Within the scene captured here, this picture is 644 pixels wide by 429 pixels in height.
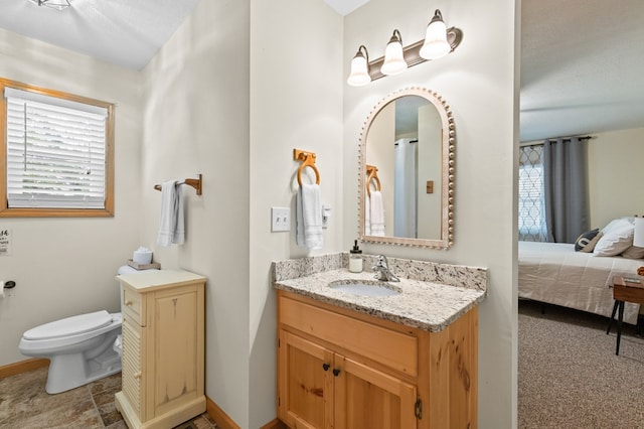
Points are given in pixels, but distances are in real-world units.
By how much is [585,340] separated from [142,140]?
14.8 ft

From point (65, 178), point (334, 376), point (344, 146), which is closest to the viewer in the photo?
point (334, 376)

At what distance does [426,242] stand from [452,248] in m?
0.13

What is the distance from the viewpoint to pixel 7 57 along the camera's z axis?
2.06 m

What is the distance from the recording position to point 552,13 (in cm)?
195

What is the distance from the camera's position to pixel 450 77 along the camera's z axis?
1.41 m

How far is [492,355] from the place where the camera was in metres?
1.26

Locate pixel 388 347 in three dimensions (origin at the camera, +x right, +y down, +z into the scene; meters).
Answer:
(0.24, 0.48, 1.04)

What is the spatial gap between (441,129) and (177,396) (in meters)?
2.00

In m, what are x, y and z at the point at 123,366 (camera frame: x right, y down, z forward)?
(-1.17, 0.89, 1.70)

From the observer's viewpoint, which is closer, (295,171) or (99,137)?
(295,171)

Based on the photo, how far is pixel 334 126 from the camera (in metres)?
1.83

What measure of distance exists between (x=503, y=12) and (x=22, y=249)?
3.30m

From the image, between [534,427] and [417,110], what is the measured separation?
1853 millimetres

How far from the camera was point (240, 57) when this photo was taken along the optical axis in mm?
1460

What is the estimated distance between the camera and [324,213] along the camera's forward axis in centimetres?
176

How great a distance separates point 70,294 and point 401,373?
2.64 metres

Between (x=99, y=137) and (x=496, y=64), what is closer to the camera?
(x=496, y=64)

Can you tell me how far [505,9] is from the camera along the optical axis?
1229mm

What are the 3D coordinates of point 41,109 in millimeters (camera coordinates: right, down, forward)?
(-2146, -805, 2209)

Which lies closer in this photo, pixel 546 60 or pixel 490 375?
pixel 490 375

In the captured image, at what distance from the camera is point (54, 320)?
224 cm

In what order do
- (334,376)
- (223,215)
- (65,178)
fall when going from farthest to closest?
1. (65,178)
2. (223,215)
3. (334,376)
